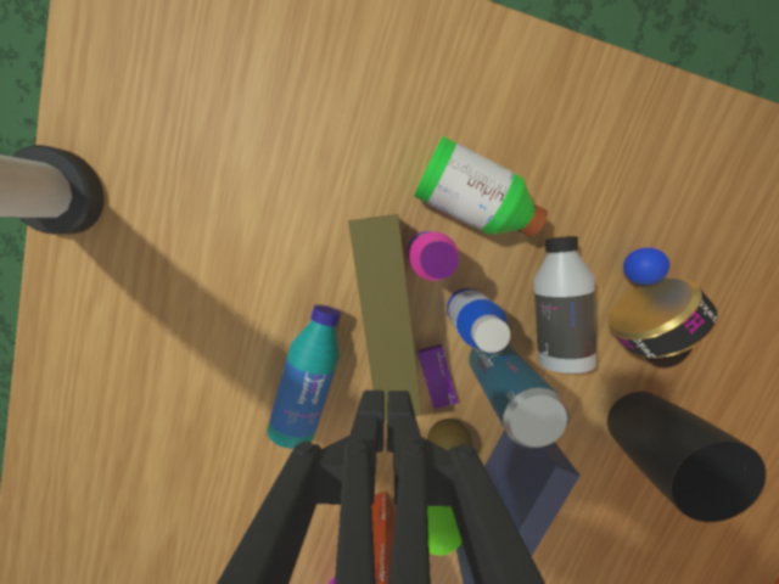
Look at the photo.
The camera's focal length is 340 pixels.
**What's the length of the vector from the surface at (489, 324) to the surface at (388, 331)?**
About 9cm

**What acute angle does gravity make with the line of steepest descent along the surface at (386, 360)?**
About 90°

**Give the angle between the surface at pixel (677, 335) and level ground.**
About 18°

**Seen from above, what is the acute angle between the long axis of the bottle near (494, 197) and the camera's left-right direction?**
About 26°

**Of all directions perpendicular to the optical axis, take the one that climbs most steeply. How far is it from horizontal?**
About 11°

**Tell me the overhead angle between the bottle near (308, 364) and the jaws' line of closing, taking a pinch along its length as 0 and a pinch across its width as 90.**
About 73°

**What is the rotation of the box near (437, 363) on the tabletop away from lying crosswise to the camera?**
About 74°

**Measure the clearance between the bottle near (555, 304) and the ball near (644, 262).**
About 4cm

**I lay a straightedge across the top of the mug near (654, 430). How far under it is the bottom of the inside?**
About 10cm

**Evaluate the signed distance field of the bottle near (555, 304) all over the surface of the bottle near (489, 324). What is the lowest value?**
About 4cm

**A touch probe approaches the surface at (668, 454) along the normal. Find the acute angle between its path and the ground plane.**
About 1°

